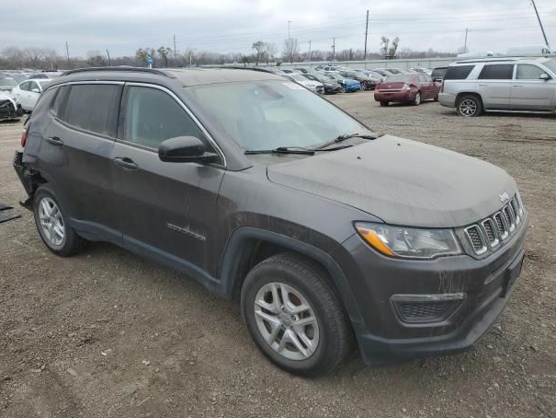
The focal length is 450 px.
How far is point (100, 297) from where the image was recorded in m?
3.76

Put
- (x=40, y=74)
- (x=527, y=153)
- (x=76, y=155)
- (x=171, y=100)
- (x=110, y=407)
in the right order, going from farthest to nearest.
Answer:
(x=40, y=74)
(x=527, y=153)
(x=76, y=155)
(x=171, y=100)
(x=110, y=407)

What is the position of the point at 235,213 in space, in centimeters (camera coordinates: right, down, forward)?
(-26, 3, 277)

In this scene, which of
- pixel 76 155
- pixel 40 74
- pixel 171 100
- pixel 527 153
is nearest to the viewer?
pixel 171 100

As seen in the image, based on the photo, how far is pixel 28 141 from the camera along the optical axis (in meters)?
4.47

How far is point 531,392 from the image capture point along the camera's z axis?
2623mm

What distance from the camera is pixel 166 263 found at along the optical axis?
11.1ft

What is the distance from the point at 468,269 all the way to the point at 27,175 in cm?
417

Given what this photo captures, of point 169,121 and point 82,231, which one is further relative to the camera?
point 82,231

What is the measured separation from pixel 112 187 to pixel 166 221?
2.22 ft

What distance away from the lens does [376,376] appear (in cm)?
281

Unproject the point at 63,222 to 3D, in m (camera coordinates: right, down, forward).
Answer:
(-2.01, 0.13, 4.26)

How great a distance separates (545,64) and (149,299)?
1446 centimetres

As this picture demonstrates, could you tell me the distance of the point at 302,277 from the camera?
2.53 meters

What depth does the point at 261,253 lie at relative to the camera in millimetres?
2954

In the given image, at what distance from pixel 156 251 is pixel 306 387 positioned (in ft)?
4.92

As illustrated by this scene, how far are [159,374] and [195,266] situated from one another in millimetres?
733

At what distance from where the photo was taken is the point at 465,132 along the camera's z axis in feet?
38.9

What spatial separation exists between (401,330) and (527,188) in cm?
519

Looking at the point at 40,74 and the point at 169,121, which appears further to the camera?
the point at 40,74

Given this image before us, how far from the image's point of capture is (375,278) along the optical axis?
230 cm

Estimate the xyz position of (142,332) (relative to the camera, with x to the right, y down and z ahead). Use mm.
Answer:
(-977, 894, 3279)
